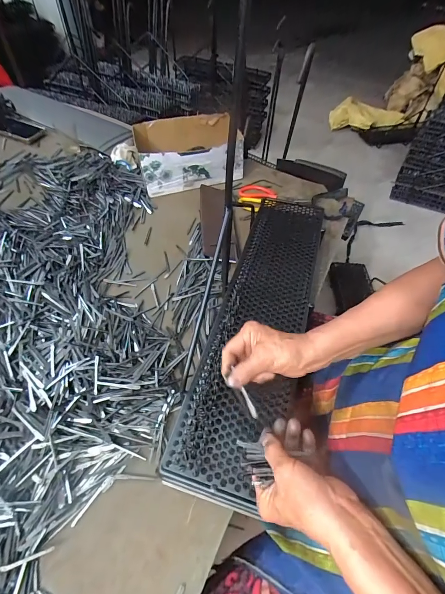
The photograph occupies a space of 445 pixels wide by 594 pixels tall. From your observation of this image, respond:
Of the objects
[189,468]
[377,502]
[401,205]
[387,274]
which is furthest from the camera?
[401,205]

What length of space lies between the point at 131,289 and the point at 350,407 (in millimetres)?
460

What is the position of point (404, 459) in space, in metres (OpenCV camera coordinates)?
(0.155, 0.138, 0.256)

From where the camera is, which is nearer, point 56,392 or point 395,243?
point 56,392

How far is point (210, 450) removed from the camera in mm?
380

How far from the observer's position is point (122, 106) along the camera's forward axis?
131.9cm

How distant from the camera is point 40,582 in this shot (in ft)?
1.13

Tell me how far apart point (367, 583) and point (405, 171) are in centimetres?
171.4

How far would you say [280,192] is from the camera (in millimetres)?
819

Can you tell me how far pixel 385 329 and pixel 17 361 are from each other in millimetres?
558

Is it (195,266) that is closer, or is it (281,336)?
(281,336)

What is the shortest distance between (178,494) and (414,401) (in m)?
0.32

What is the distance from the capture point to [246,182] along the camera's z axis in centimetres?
85.6

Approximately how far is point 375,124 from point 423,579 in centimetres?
220.0

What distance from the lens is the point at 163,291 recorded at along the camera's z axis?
626 millimetres

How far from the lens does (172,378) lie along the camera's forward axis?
0.50m

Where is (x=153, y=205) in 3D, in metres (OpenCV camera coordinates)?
(-0.187, -0.246, 0.817)

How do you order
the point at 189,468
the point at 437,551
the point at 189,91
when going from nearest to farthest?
the point at 437,551 → the point at 189,468 → the point at 189,91

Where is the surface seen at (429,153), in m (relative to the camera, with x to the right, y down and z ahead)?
(0.967, -0.670, 1.413)

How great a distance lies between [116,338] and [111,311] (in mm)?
77

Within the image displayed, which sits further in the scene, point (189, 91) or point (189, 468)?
point (189, 91)

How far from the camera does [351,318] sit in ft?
1.19

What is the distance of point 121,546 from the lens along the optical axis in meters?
0.37
